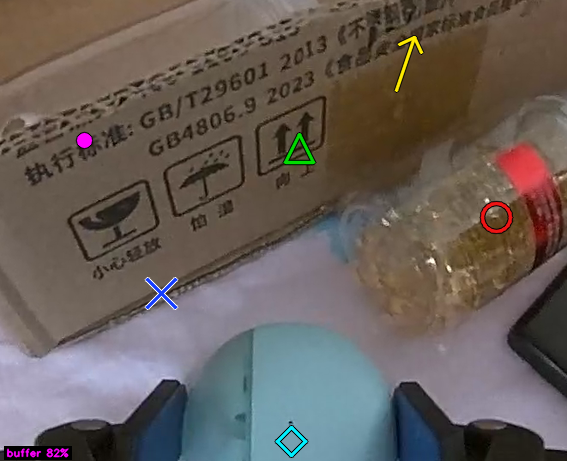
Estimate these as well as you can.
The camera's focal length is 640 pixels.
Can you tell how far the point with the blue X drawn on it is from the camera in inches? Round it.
7 inches
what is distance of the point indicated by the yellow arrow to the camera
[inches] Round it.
6 inches
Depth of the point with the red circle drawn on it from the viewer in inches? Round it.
6 inches
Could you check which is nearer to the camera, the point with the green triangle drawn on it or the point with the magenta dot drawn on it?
The point with the magenta dot drawn on it
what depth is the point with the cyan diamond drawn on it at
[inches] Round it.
5 inches
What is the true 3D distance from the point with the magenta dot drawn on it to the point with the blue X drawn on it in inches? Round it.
3 inches
